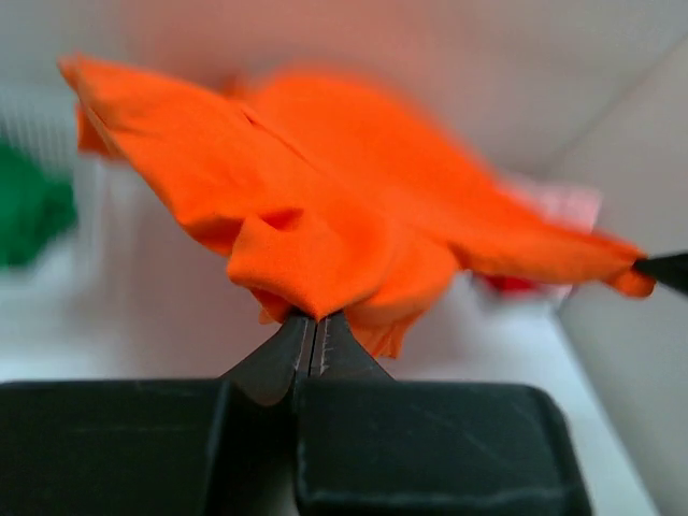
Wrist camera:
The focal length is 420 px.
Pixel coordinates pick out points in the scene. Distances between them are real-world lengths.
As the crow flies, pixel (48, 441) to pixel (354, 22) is 60.7 centimetres.
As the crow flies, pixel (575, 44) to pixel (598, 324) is 50.8 centimetres.
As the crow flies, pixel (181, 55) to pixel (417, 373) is 56.2 centimetres.
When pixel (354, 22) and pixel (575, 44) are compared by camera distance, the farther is pixel (575, 44).
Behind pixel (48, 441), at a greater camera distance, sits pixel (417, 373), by 63.5 centimetres.
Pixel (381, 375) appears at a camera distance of 8.2 centimetres.
